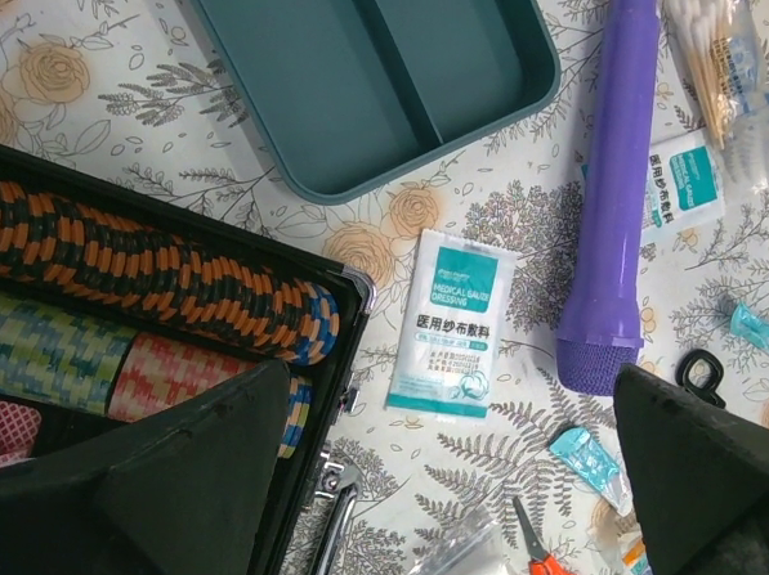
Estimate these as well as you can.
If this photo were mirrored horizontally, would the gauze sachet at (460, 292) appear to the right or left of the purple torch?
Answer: Right
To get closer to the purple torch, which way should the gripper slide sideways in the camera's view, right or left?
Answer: Right
